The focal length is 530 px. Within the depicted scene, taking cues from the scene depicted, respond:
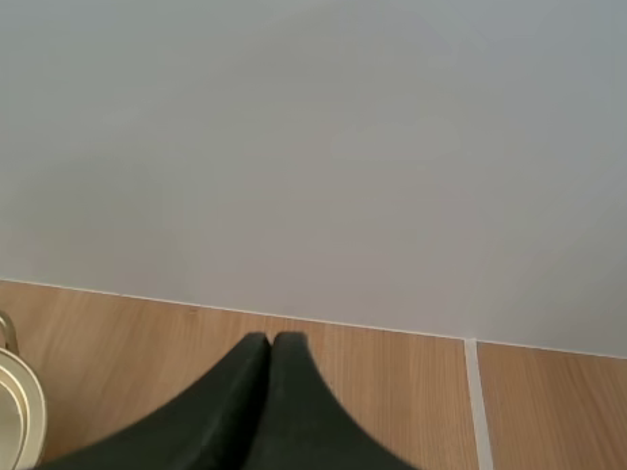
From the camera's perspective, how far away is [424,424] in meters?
0.451

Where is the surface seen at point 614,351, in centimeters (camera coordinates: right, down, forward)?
(29.5, 11.5, 50.6)

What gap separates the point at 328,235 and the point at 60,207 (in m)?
0.229

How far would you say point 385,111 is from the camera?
0.343m

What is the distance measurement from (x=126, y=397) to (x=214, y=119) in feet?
0.828

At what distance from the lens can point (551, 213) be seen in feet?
1.281

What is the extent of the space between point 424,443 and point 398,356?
0.085 meters

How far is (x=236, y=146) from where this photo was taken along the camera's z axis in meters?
0.380

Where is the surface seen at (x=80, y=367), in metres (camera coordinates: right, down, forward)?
(-0.205, 0.117, 0.474)

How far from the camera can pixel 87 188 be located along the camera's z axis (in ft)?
1.411

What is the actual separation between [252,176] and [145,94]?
0.313 feet

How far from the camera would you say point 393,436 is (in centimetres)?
44.2

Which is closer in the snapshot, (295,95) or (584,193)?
(295,95)

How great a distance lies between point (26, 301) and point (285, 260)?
0.265 metres

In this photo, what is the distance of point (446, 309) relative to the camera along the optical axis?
1.604 feet

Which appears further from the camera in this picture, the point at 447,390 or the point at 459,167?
the point at 447,390

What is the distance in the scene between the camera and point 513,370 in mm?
495

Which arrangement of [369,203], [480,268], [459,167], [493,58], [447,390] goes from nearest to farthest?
[493,58], [459,167], [369,203], [480,268], [447,390]

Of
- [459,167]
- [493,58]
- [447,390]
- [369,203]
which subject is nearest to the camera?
[493,58]

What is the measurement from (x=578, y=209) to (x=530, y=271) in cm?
7.6

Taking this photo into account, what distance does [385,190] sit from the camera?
39.3 centimetres

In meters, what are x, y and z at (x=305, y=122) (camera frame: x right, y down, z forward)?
(-0.005, -0.077, 0.357)

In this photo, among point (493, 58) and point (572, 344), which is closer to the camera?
point (493, 58)
